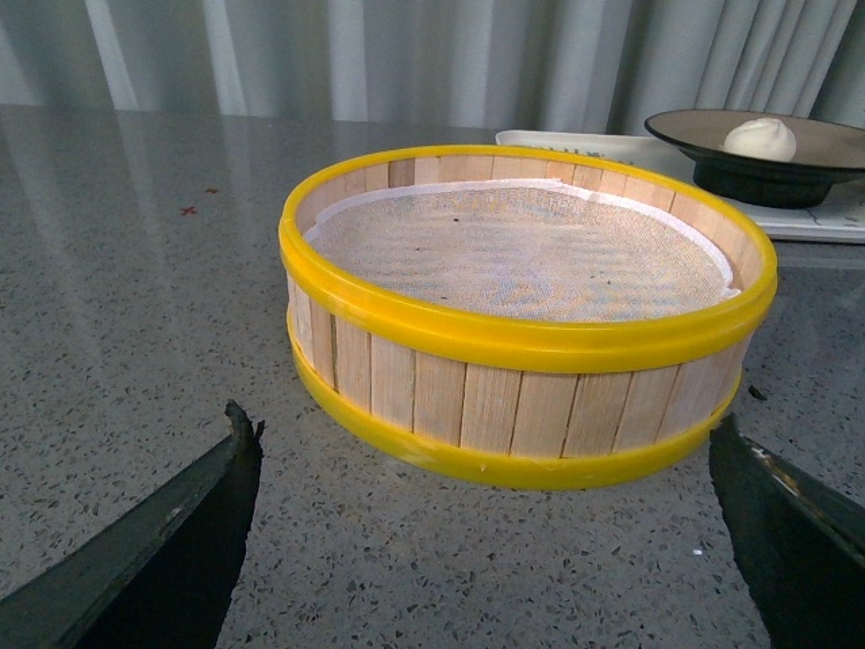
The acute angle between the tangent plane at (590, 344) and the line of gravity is 25°.
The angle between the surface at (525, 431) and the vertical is 1°.
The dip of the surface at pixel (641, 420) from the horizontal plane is 88°.
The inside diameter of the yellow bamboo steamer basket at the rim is 22 centimeters.
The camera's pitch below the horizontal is 31°.
